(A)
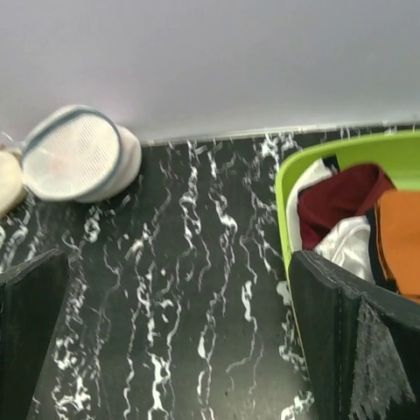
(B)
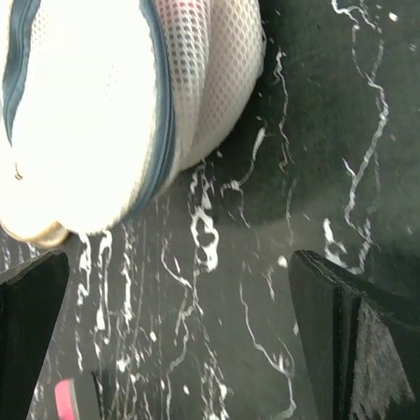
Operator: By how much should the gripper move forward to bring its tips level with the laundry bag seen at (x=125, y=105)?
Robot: 6.6 centimetres.
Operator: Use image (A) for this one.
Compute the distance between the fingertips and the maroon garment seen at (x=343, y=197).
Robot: 34.3 centimetres.
